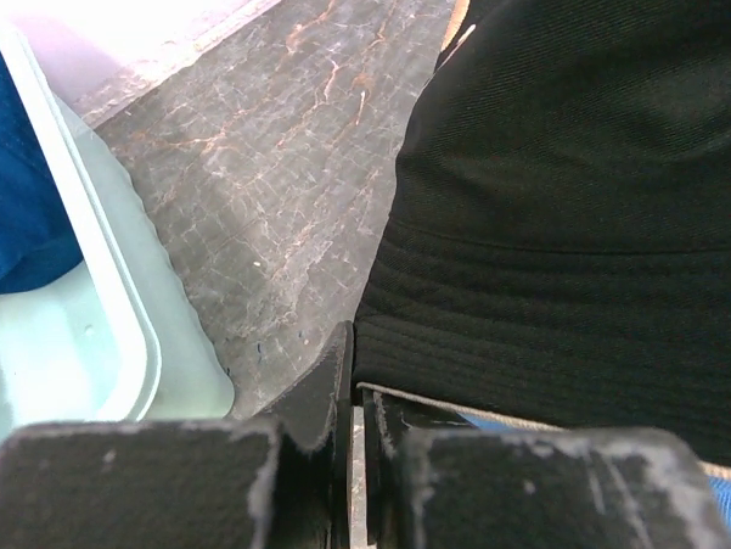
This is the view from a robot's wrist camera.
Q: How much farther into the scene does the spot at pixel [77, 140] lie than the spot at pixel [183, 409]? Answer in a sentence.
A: Taking the spot at pixel [183, 409] as the reference, the spot at pixel [77, 140] is farther away by 6.2 centimetres.
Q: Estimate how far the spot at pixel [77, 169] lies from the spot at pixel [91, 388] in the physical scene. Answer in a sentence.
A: Measured in 3D, the distance from the spot at pixel [91, 388] to the spot at pixel [77, 169] is 18.6 centimetres.
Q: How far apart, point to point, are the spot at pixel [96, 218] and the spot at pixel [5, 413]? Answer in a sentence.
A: Taking depth into account, the spot at pixel [96, 218] and the spot at pixel [5, 413] are 22.9 centimetres apart.
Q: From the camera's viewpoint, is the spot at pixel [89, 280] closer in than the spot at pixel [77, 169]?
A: nope
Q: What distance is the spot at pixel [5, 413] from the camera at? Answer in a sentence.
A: The picture puts the spot at pixel [5, 413] at a depth of 35.3 centimetres.
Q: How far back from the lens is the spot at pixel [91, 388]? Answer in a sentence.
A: The spot at pixel [91, 388] has a depth from the camera of 35.2 centimetres.
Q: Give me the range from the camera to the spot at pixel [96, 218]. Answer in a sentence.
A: Looking through the camera, the spot at pixel [96, 218] is about 22.8 centimetres away.
